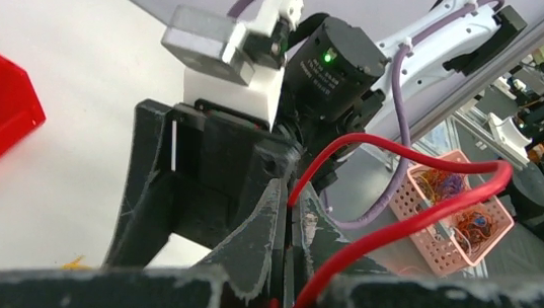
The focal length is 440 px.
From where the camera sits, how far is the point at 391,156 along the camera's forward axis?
1.01 metres

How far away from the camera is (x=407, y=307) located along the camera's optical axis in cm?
3.2

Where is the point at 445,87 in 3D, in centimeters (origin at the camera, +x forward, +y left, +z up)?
(88.0, -35.9, 13.7)

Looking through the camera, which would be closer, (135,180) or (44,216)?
(135,180)

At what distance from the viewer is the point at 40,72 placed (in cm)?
59.2

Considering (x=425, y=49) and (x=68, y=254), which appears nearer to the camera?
(x=425, y=49)

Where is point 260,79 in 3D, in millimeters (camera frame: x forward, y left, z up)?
(241, 6, 41)

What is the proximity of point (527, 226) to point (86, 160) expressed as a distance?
3.62 meters

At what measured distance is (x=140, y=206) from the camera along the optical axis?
254 mm

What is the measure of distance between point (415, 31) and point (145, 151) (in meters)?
0.30

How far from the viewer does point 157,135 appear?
252 millimetres

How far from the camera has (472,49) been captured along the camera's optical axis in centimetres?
47.4

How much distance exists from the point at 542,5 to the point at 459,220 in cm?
46.8

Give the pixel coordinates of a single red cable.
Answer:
[411,225]

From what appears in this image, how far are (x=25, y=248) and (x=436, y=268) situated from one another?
0.68 metres

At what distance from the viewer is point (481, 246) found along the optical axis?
0.87 m

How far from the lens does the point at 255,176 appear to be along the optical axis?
0.781 ft
